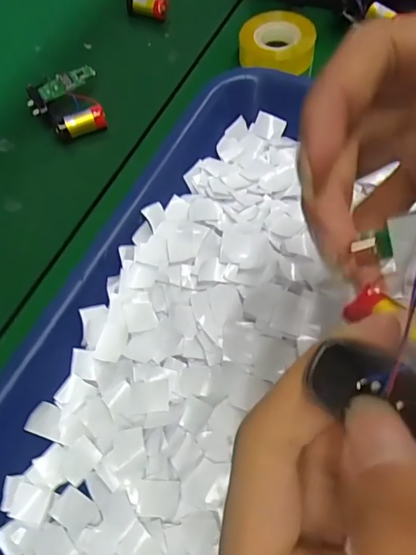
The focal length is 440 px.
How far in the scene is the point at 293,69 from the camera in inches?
13.00

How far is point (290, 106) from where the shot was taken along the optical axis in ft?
0.95

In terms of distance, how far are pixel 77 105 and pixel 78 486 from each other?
260mm

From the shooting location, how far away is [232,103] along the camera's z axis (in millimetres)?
297

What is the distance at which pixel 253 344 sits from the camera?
21.1cm

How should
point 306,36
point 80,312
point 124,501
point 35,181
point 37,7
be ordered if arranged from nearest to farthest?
point 124,501, point 80,312, point 35,181, point 306,36, point 37,7

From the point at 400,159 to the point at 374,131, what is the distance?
30mm

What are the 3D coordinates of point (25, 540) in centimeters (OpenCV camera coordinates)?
(-8.3, 11.9, 19.7)

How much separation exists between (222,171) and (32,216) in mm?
133

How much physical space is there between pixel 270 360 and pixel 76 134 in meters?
0.22

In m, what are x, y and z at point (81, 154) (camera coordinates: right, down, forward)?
(-0.093, -0.090, 0.320)

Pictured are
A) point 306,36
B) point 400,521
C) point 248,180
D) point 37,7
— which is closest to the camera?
point 400,521

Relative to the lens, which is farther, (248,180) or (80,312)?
(248,180)

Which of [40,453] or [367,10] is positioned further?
[367,10]

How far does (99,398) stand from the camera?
0.722 feet

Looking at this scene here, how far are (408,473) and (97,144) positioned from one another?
303mm

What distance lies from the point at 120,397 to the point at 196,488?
57mm

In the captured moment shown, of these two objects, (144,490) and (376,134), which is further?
(144,490)

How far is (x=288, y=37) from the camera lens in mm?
345

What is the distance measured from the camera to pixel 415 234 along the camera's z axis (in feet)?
0.39

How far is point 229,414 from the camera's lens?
20.5 cm

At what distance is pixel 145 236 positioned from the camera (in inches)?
9.69

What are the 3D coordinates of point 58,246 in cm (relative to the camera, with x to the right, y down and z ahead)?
(-10.4, -2.1, 30.1)
